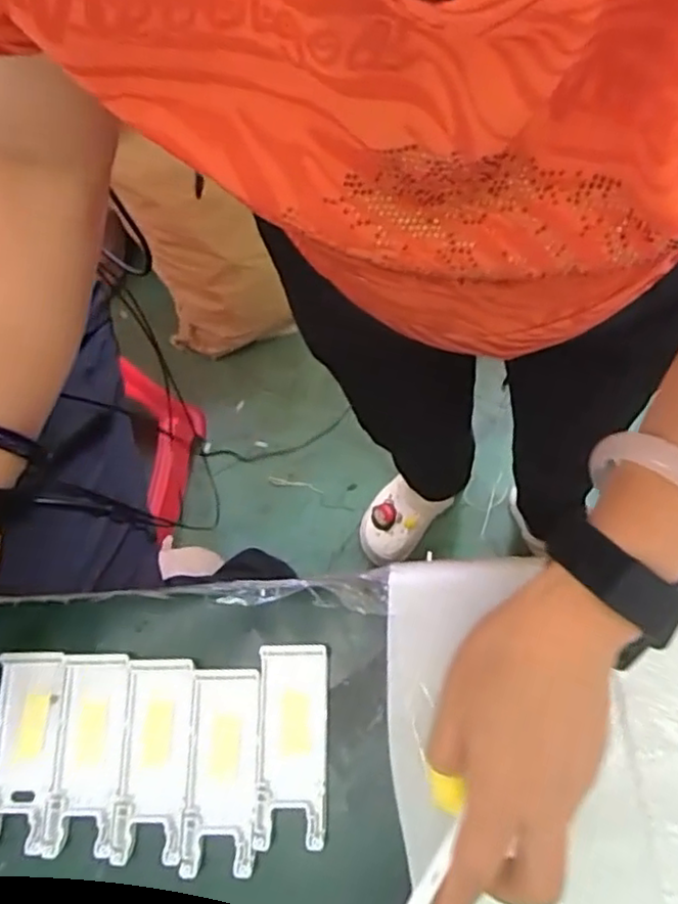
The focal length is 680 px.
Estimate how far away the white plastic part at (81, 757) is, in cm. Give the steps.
Edges: (81, 654), (52, 858)
Physical size ≈ 11.9 cm
Size in the image = √((81 − 52)² + (858 − 654)²) = 206 px
Depth = focal length × physical size / size in the image = 680 × 11.9 / 206 = 39.3 cm
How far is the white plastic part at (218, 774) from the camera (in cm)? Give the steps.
Edges: (246, 669), (237, 878)
Physical size ≈ 11.9 cm
Size in the image = √((246 − 237)² + (878 − 669)²) = 209 px
Depth = focal length × physical size / size in the image = 680 × 11.9 / 209 = 38.7 cm
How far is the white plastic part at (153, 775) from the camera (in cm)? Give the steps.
Edges: (185, 659), (164, 865)
Physical size ≈ 11.9 cm
Size in the image = √((185 − 164)² + (865 − 659)²) = 207 px
Depth = focal length × physical size / size in the image = 680 × 11.9 / 207 = 39.1 cm
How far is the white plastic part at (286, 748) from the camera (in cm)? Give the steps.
Edges: (314, 645), (309, 851)
Physical size ≈ 11.8 cm
Size in the image = √((314 − 309)² + (851 − 645)²) = 206 px
Depth = focal length × physical size / size in the image = 680 × 11.8 / 206 = 39.0 cm
